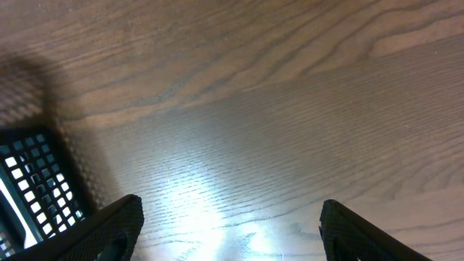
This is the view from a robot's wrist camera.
Query: Do I correct left or right to get aligned with the black basket at pixel x=44, y=202?
Result: left
Query: How much does the wrist need to advance for the fingertips to be even with the black basket at pixel x=44, y=202, in cm?
Result: 11.1
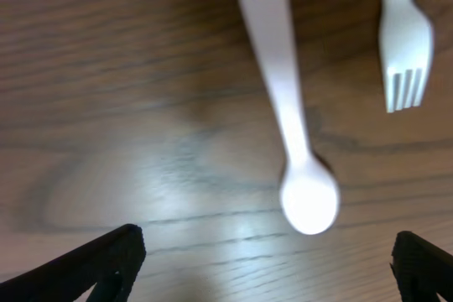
Query: Do I correct left or right to get aligned with the white plastic spoon?
Result: right
Query: How much does the wrist need to advance for the fingertips to be even with the white plastic spoon, in cm?
Result: 7.3
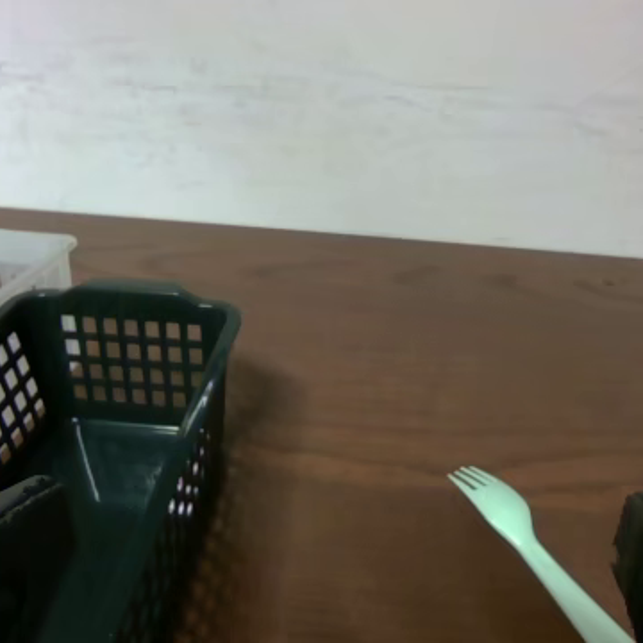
Query: Do I correct left or right to get aligned with the black basket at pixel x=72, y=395?
Result: left
Query: How much does the wrist need to advance for the fingertips to be even with the black basket, in cm?
Result: 22.2
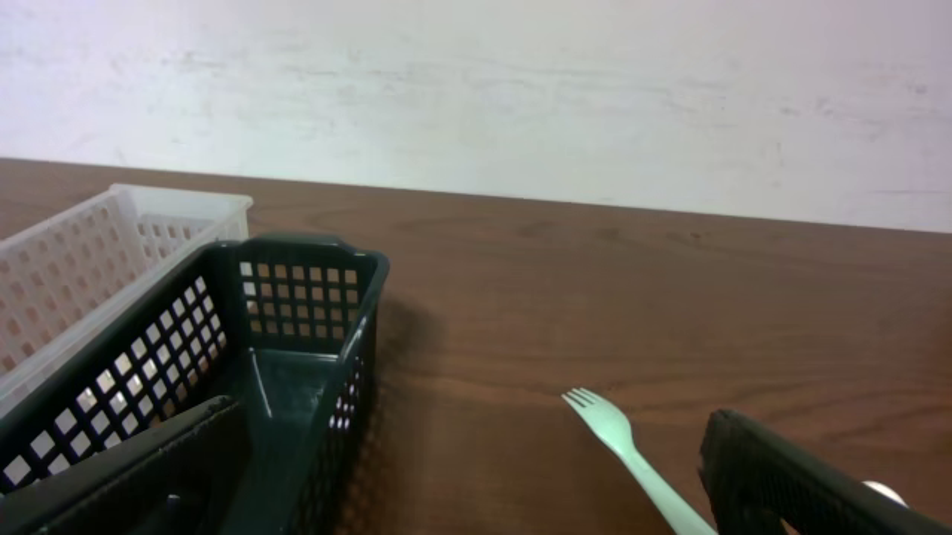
Query: Do I correct left or right to get aligned with the black basket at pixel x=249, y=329?
Result: left
Query: How much does the wrist need to advance for the fingertips to be even with the black basket, in cm?
Result: 22.2
